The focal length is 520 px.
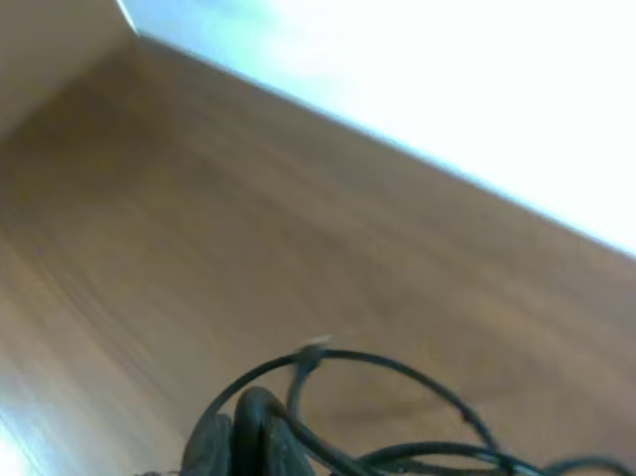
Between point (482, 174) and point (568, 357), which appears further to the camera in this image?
point (482, 174)

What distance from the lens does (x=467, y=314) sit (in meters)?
0.525

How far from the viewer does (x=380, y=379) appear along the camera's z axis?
19.71 inches

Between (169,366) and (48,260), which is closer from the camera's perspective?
(169,366)

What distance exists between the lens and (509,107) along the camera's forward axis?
53.4cm

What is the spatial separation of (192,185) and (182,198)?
2.3cm

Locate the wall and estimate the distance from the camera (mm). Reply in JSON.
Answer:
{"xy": [512, 97], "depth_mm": 522}

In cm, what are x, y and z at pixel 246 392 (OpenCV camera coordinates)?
(-7.2, 15.6, 51.1)

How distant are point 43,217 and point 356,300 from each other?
0.473 meters

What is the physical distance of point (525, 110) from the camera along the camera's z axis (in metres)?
0.524

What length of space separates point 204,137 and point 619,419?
1.913ft

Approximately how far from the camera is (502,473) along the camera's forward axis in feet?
1.437

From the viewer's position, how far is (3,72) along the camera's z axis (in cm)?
81.0

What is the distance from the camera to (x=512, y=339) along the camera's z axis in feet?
1.652

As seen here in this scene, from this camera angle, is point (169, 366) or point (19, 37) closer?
point (169, 366)

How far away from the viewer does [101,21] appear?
910 millimetres

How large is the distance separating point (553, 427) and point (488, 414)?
51 millimetres

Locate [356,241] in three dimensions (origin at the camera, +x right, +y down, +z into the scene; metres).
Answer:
(0.041, 0.004, 0.596)
